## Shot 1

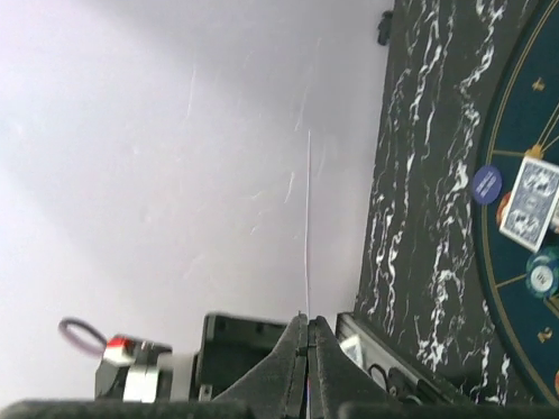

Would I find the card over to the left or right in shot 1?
right

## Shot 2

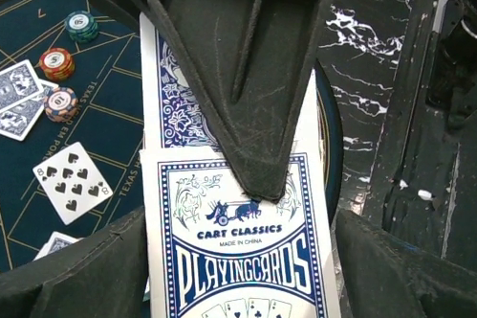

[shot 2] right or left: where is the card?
left

